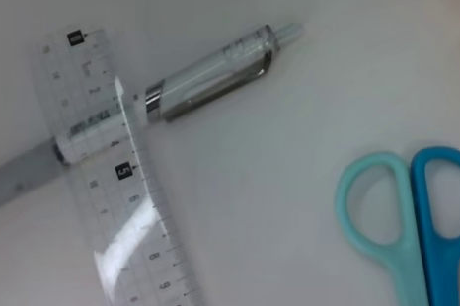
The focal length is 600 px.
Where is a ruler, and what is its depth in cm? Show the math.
Pixel: (137, 247)
Edge pixels: (71, 189), (151, 161)
Apparent size = sqrt((151 - 71)^2 + (189 - 161)^2) = 85 px
Physical size: about 2.9 cm
Depth = focal length * physical size / apparent size = 600 * 2.9 / 85 = 20.5 cm
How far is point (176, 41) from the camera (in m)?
0.22
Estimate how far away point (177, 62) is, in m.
0.22
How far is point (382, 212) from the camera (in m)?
0.20
